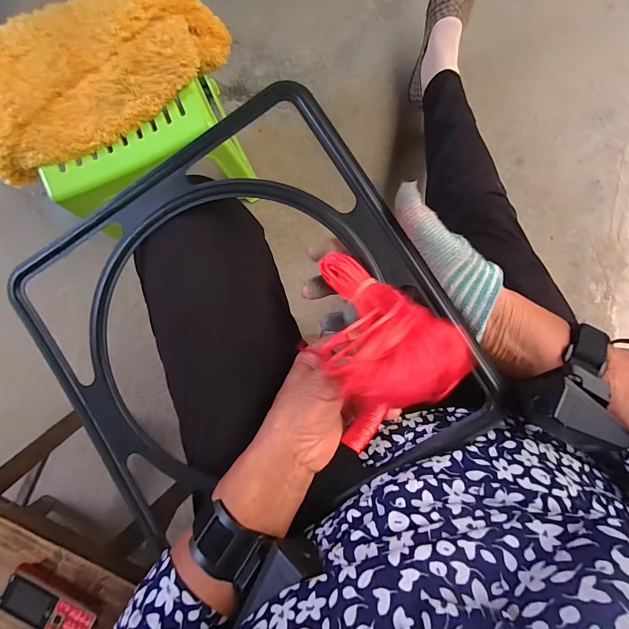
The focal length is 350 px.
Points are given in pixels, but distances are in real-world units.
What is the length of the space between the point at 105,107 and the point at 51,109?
0.078 m

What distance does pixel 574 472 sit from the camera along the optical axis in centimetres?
26.9

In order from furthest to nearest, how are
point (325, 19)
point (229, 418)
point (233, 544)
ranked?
point (325, 19), point (229, 418), point (233, 544)

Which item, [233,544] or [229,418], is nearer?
[233,544]

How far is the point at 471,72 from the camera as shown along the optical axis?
31.18 inches

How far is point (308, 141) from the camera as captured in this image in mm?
789

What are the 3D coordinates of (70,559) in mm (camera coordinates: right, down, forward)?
(-351, 349, 511)

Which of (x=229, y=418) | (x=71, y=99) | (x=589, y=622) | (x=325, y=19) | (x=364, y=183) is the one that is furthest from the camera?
(x=325, y=19)

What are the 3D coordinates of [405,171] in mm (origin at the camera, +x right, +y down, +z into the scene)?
(204, -324, 766)

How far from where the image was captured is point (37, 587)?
1.609 ft

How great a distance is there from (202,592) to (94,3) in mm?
709

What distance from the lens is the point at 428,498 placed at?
0.240 m

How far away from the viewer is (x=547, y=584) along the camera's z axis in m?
0.172

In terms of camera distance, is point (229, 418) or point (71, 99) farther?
point (71, 99)

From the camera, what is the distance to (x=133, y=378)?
20.41 inches

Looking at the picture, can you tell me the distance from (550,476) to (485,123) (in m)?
0.804

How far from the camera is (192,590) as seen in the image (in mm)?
246

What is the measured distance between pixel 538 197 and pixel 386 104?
0.407m

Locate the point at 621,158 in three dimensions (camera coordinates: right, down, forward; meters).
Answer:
(0.691, -0.353, 0.772)

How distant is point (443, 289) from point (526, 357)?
0.086m

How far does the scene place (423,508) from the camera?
0.232m

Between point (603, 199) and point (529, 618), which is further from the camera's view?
point (603, 199)

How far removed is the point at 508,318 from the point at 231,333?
9.16 inches
